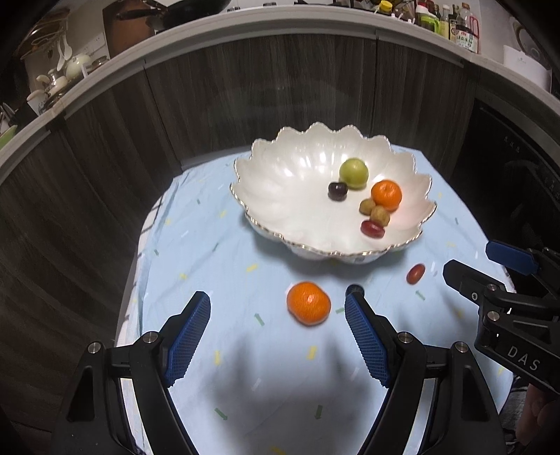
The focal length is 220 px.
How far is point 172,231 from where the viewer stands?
311 mm

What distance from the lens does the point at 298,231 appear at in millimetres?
283

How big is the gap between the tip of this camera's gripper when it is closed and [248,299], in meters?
0.116

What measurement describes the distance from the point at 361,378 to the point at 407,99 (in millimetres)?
691

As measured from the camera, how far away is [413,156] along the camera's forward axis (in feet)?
0.910

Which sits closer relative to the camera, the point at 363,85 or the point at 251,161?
the point at 251,161

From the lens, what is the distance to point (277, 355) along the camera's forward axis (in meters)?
0.194

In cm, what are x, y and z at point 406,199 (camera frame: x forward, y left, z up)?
(27.6, -19.4, 5.7)

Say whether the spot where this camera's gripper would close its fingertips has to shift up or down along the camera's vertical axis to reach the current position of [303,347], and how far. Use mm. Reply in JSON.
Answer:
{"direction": "down", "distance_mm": 76}

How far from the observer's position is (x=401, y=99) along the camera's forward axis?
456 millimetres

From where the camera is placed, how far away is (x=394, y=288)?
0.224 metres

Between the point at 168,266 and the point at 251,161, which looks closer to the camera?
the point at 168,266

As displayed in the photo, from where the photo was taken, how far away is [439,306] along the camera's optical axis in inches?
7.72

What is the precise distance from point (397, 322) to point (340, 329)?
0.067m

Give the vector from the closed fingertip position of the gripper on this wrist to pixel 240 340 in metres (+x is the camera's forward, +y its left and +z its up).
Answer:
(0.075, 0.038, -0.072)

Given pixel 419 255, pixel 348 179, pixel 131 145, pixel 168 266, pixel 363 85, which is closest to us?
pixel 419 255

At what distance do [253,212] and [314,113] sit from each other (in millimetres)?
416

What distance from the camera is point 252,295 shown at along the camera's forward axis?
23.9 centimetres

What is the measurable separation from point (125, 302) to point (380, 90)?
116.0 centimetres

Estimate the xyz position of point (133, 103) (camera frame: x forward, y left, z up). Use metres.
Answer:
(0.395, 0.384, 0.362)

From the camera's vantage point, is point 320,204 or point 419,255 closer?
point 419,255

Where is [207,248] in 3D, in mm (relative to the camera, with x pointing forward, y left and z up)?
(285, 96, -15)

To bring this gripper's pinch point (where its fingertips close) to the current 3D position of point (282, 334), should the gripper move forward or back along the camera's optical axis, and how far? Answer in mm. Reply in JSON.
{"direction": "forward", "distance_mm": 77}

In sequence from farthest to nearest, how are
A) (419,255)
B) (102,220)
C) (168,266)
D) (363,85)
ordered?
(102,220) → (363,85) → (168,266) → (419,255)

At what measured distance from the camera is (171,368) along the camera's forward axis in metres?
0.061

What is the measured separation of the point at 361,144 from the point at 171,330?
1.285 feet

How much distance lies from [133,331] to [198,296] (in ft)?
0.648
